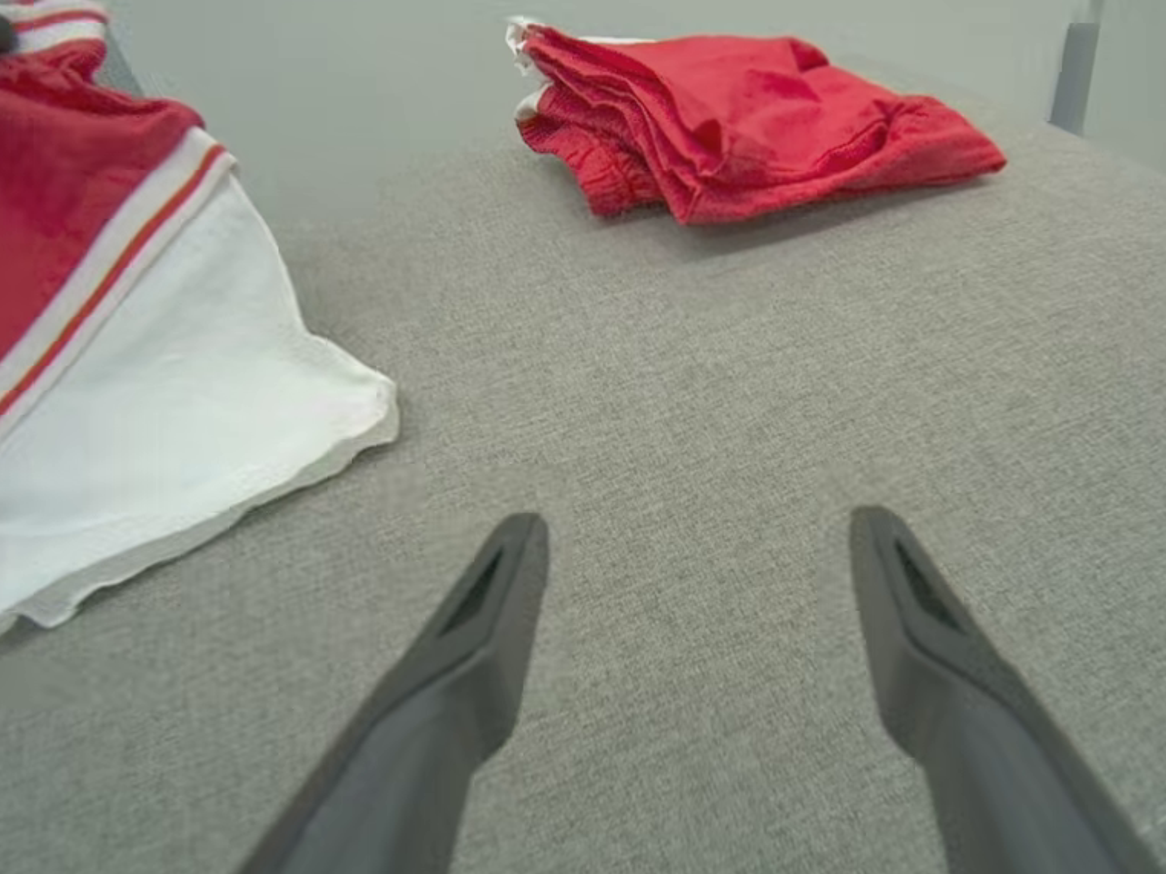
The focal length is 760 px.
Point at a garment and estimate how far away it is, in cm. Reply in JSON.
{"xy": [713, 126], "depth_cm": 26.5}
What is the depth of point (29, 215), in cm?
23.0
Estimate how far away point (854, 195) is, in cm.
30.8
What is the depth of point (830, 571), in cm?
19.4
